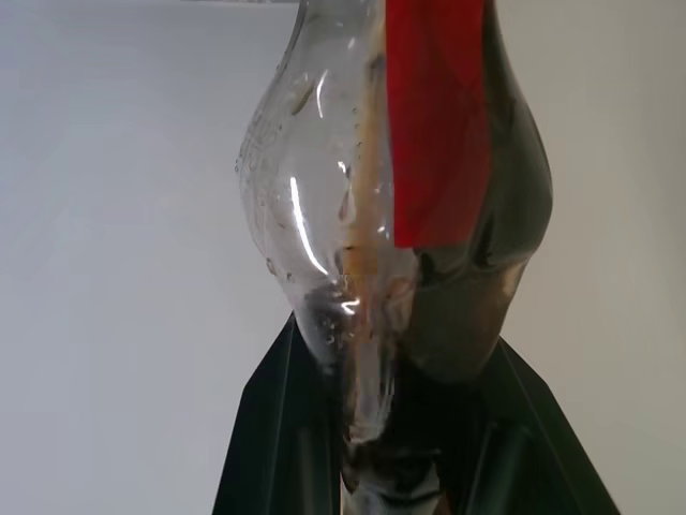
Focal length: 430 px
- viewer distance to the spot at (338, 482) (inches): 2.5
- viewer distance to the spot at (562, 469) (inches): 2.3
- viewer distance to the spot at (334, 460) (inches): 2.5
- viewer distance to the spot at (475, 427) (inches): 2.6
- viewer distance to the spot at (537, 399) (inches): 2.6
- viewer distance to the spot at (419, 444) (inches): 2.7
